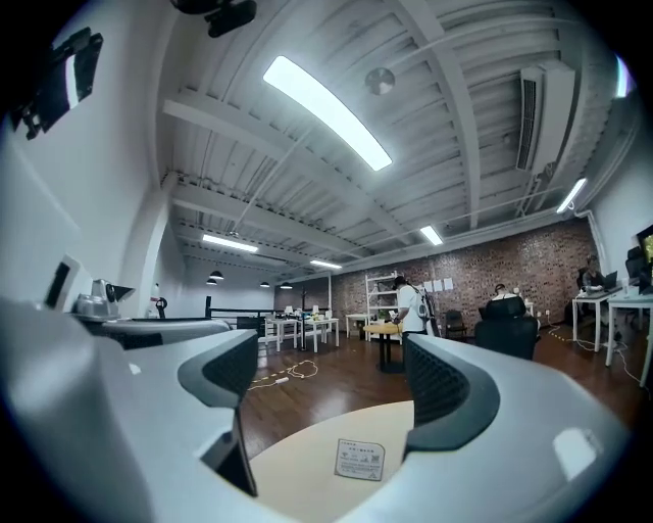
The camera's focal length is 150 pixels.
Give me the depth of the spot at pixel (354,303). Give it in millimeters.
5219 millimeters, roughly.
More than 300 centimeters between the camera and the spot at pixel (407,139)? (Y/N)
N
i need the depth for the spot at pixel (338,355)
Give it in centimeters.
It's roughly 295.5 centimeters from the lens.
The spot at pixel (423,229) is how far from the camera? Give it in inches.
Roughly 91.6 inches from the viewpoint.
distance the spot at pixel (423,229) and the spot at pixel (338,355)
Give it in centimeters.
roughly 296.7 centimeters
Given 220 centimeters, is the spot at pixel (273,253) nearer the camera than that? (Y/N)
N
